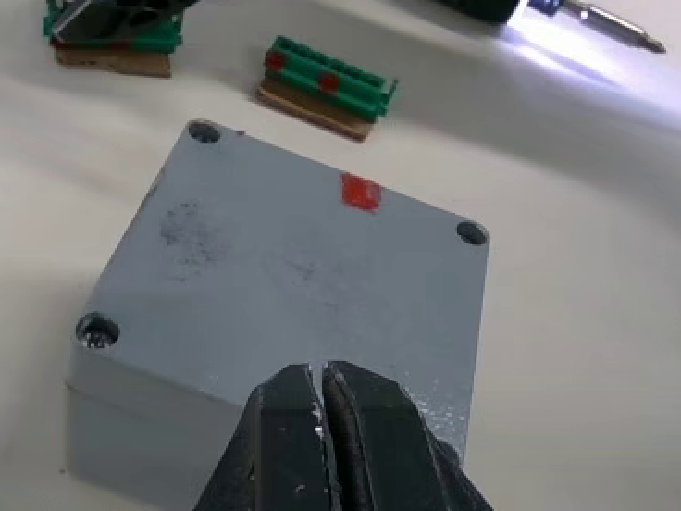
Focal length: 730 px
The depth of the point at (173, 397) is 12.0cm.
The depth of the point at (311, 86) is 24.7cm.
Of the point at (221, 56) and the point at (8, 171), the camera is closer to the point at (8, 171).
